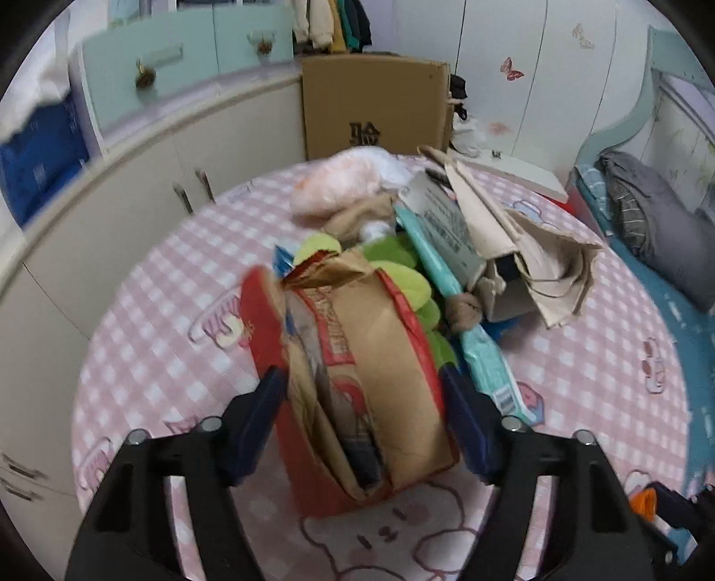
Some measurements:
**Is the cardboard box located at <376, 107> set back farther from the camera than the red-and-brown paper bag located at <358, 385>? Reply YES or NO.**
YES.

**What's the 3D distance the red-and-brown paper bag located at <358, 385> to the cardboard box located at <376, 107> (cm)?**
I'd say 83.6 cm.

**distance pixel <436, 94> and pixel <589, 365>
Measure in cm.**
Best guess: 76.6 cm.

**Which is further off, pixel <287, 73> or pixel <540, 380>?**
The more distant is pixel <287, 73>.

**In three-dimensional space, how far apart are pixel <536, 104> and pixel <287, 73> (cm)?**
Roughly 118.5 cm.

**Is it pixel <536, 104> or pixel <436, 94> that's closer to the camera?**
I'd say pixel <436, 94>.

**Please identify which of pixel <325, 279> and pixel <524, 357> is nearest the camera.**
It looks like pixel <325, 279> is nearer.

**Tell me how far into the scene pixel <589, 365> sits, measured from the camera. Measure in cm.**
I'd say 14.3 cm.

